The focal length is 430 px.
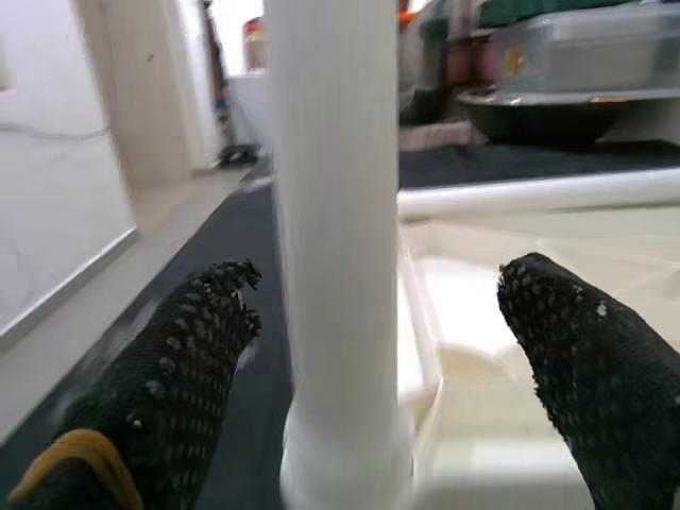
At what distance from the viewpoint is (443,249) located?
1.228 feet

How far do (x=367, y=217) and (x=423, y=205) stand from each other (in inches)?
12.36

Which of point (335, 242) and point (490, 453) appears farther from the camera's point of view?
point (490, 453)

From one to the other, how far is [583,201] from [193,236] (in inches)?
15.91

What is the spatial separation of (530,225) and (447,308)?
0.491ft

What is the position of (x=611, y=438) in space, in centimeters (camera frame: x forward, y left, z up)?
(6.6, -4.1, -2.8)

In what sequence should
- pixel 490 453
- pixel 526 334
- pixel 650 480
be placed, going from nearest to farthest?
pixel 650 480 < pixel 526 334 < pixel 490 453

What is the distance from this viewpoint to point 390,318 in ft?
0.388

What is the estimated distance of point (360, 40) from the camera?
88 mm

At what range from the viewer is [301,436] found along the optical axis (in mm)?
137

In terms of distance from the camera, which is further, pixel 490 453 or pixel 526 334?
pixel 490 453

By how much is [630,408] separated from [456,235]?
0.330 m

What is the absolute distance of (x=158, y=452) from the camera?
2.37 inches

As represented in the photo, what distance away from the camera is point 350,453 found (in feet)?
0.428

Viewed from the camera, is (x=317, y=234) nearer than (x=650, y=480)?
No

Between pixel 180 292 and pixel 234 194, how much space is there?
559 mm

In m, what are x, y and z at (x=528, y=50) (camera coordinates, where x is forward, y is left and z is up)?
(0.808, -0.350, 0.381)

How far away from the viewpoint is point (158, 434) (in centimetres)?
6.0

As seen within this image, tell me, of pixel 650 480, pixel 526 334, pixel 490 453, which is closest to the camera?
pixel 650 480

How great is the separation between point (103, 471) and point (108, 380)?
0.012 meters

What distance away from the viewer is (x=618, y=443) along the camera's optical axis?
2.55 inches

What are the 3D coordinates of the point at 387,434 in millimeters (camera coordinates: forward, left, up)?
(132, -14, -55)

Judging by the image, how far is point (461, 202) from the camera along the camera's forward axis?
40.8 cm
